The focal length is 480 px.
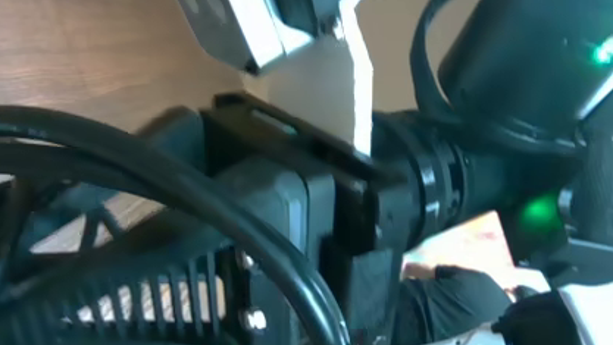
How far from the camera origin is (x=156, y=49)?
655 millimetres

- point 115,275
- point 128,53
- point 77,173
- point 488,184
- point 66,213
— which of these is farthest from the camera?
point 128,53

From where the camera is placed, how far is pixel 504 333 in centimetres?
41.7

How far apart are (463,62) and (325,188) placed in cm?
7.8

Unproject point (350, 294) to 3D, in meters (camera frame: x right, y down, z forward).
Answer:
(0.014, 0.038, 0.146)

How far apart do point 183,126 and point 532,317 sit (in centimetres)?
36.5

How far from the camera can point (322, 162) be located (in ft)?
0.479

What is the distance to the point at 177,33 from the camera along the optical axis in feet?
2.375

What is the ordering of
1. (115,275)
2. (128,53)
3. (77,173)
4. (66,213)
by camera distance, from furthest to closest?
(128,53)
(66,213)
(115,275)
(77,173)

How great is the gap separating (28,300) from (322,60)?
3.94 inches

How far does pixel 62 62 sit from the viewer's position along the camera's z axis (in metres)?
0.475

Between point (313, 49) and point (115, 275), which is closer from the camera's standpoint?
point (115, 275)

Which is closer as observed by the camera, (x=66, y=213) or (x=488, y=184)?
(x=66, y=213)

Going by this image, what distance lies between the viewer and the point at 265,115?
0.169m

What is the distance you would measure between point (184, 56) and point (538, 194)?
626 mm

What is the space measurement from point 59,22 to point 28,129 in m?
0.466

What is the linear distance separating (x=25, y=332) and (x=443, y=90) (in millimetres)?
155

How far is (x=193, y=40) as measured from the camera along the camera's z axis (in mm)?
776

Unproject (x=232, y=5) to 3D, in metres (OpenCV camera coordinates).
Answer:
(-0.019, -0.045, 0.131)

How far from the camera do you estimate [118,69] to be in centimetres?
55.9

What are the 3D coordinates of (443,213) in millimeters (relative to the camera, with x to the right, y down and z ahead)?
(53, 16, 181)

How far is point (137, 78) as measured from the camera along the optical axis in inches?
23.40

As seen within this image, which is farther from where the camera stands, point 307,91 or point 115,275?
point 307,91
